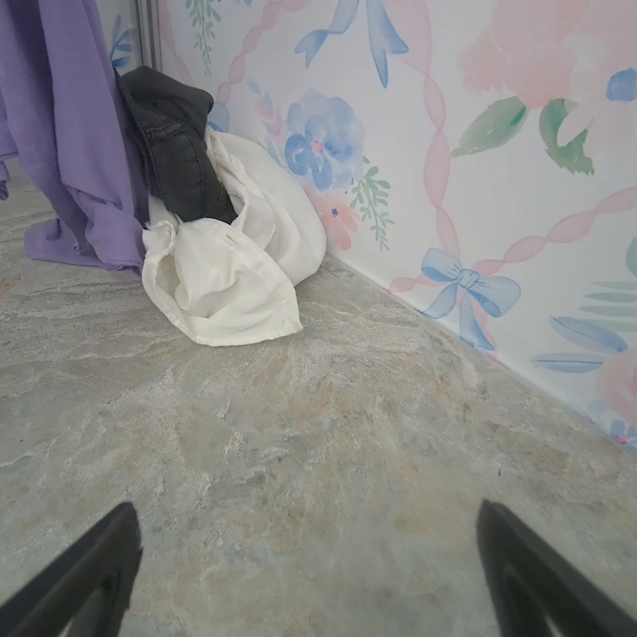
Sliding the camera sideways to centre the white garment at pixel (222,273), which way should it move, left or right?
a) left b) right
a)
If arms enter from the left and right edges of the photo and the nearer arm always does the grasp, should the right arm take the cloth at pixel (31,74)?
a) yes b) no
b)
